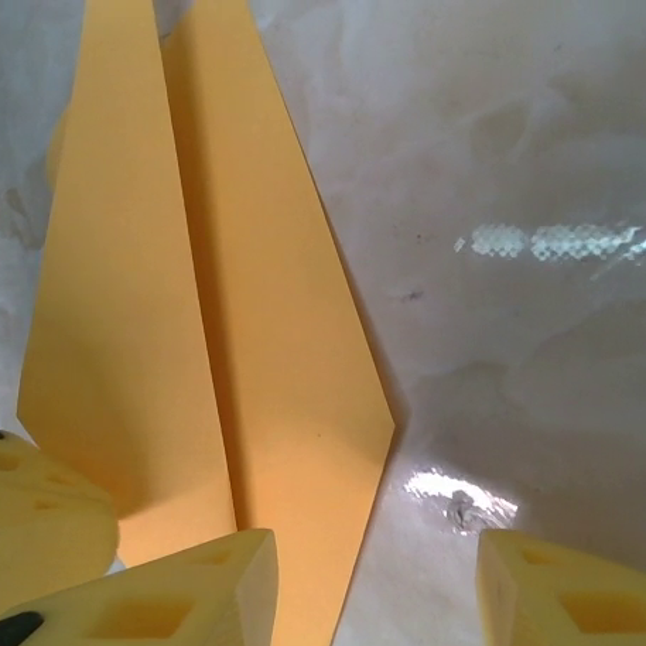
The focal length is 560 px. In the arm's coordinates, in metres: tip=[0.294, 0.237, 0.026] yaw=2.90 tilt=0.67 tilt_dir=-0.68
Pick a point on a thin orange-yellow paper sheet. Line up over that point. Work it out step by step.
Thin orange-yellow paper sheet: at (307, 420)
Going straight down, the gripper lands at: (430, 514)
Error right in the picture ≈ -0.030 m
Error up in the picture ≈ 0.013 m
Picture right, in the arm's axes = (cos(yaw), sin(yaw)) = (cos(2.90), sin(2.90)) = (-0.971, 0.239)
Picture up, in the arm's axes = (-sin(yaw), cos(yaw)) = (-0.239, -0.971)
Move = error right · picture right + error up · picture up = -0.030 · (-0.971, 0.239) + 0.013 · (-0.239, -0.971) = (0.026, -0.020) m
New position = tip + move = (0.294, 0.237) + (0.026, -0.020) = (0.320, 0.217) m
Distance to move = √(0.026² + (-0.020)²) = 0.033 m
Lined up to begin with (within 0.02 m)? 0.033 ≥ 0.02, so no
